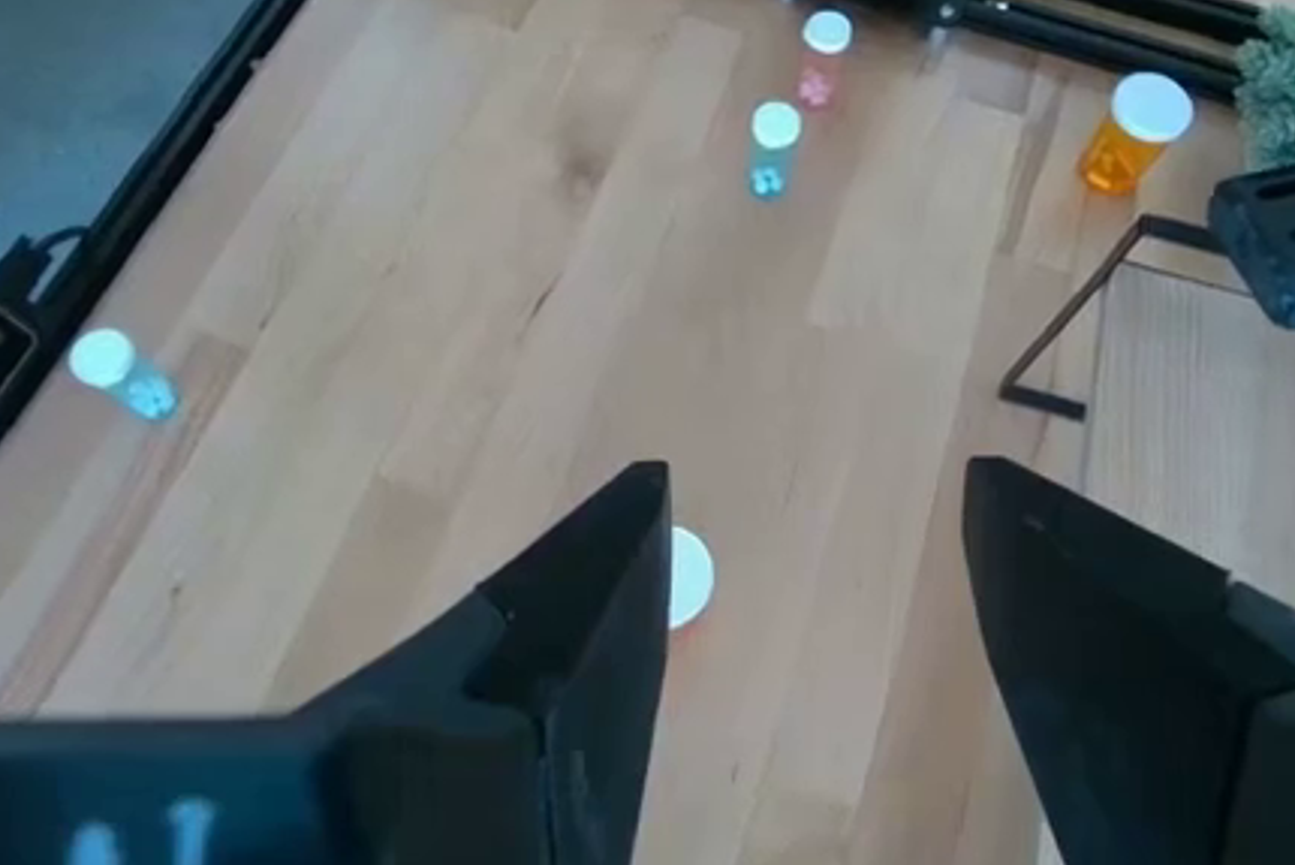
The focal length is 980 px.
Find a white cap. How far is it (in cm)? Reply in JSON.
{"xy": [1148, 97], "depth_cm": 55.9}
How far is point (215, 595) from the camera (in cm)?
47.5
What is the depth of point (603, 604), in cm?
7.2
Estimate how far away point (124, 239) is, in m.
0.551
